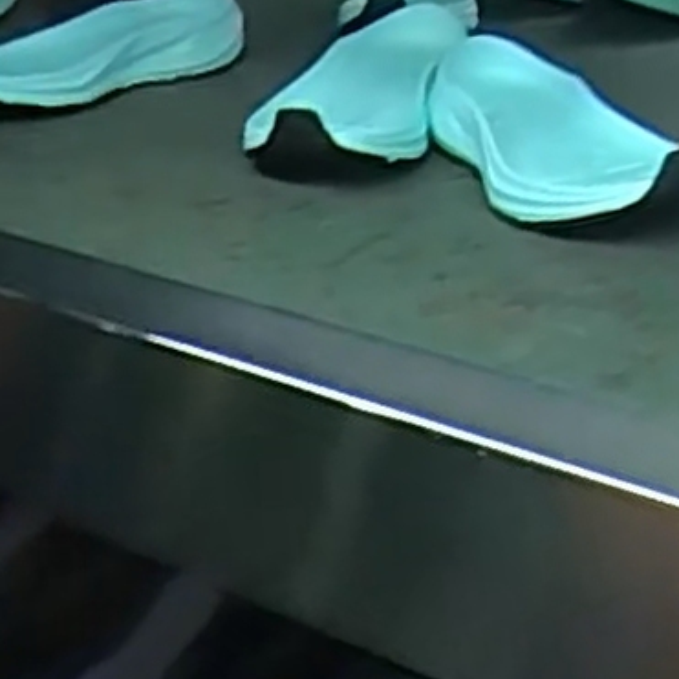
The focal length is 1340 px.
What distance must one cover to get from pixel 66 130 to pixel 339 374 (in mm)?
332

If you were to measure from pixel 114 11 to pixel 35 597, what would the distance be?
49.4 centimetres

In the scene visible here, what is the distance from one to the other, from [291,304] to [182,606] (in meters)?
0.540

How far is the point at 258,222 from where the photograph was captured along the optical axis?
553mm

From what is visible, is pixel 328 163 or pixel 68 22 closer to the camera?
pixel 328 163

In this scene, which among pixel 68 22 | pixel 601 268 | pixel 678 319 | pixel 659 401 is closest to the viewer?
pixel 659 401

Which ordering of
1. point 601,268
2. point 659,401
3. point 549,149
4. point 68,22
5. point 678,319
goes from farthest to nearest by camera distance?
1. point 68,22
2. point 549,149
3. point 601,268
4. point 678,319
5. point 659,401

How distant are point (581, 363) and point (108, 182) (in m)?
0.278

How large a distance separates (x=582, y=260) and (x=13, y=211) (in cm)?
23.9

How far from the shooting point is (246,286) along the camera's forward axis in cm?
49.6

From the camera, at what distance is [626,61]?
0.789 m

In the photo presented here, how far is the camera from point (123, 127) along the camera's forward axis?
71.7 cm

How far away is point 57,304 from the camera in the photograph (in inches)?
19.17

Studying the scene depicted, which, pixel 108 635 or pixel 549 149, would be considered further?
pixel 108 635

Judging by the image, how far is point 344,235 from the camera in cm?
54.1

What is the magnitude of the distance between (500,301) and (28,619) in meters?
0.676

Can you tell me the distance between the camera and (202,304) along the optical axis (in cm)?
47.5

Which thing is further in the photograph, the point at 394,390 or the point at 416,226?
the point at 416,226

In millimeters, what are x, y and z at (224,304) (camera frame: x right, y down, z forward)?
(-40, -12, 476)

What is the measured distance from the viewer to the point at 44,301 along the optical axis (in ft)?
1.604

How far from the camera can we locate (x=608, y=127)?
1.905ft

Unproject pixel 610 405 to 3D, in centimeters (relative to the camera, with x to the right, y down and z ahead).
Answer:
(8.2, 2.0, 40.1)

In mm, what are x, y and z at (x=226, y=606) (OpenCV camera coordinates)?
(-78, 186, 965)
